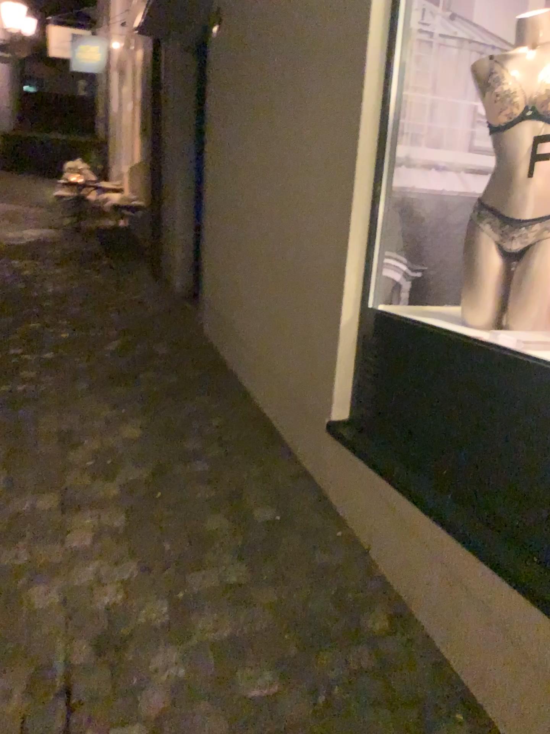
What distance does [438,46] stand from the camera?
222 cm

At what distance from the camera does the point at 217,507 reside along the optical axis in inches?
93.0

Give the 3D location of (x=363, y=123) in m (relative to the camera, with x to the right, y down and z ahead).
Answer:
(0.32, -0.83, 2.14)

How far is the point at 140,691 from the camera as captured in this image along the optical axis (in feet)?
5.02

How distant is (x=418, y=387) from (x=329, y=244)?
72 cm

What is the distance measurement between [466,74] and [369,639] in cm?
198

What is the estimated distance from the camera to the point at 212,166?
4098 millimetres

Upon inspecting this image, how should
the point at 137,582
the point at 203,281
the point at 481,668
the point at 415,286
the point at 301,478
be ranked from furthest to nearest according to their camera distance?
the point at 203,281 > the point at 301,478 > the point at 415,286 > the point at 137,582 > the point at 481,668

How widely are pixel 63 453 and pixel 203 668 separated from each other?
4.50 ft

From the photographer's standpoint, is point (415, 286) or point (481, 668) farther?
point (415, 286)

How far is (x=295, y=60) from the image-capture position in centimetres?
269

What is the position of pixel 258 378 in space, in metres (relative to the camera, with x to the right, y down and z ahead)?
(-0.08, 0.10, 3.19)

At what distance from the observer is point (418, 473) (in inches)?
74.7

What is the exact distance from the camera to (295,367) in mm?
2678

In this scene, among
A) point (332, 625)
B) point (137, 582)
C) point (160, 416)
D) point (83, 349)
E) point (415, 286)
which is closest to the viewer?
point (332, 625)

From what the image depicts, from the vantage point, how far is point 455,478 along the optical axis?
1.73 meters

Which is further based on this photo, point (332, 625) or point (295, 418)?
point (295, 418)

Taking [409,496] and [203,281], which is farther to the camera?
[203,281]

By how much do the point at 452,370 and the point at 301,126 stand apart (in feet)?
4.62

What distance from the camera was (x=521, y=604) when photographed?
1.40 metres

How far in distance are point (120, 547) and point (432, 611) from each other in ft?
3.40

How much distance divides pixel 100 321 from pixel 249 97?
2.08m

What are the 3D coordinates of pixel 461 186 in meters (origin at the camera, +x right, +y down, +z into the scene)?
(0.73, -0.67, 2.37)
